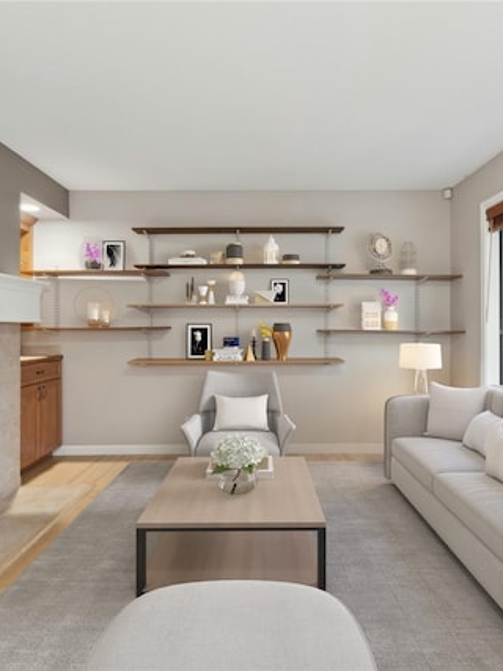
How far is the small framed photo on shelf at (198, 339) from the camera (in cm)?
500.4
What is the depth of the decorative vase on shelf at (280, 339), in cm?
484.4
